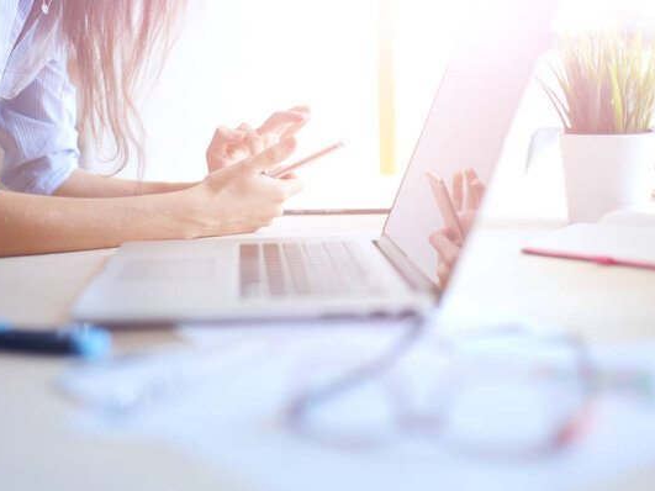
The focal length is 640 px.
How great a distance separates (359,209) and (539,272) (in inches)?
17.9

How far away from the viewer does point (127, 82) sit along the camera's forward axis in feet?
3.35

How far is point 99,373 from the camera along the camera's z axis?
1.17 ft

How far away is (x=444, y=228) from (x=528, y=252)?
0.15 meters

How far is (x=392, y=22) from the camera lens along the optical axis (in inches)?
64.8

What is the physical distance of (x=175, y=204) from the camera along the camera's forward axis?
2.51 feet

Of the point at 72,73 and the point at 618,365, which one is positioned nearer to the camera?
the point at 618,365

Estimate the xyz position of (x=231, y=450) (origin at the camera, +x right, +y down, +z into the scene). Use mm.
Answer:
(-43, 91, 282)

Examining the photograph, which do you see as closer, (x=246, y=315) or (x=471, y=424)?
(x=471, y=424)

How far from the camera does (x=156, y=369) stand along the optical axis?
359 millimetres

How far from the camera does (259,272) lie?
55 centimetres

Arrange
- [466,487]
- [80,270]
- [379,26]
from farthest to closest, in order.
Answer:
[379,26], [80,270], [466,487]

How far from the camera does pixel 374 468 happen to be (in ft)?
0.88

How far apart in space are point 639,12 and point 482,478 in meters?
0.98

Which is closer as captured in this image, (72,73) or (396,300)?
(396,300)

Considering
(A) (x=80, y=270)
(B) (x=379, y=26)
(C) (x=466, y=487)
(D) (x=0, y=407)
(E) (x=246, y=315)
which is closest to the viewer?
(C) (x=466, y=487)

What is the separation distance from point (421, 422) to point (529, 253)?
16.0 inches

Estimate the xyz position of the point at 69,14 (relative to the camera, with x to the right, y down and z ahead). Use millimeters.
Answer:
(-386, -347, 950)

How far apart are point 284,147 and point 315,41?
950 millimetres

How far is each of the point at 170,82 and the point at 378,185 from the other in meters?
0.73

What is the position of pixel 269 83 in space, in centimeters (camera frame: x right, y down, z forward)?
(-15, -42, 165)

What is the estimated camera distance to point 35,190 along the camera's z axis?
1.10 metres

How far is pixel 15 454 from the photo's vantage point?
0.95 feet
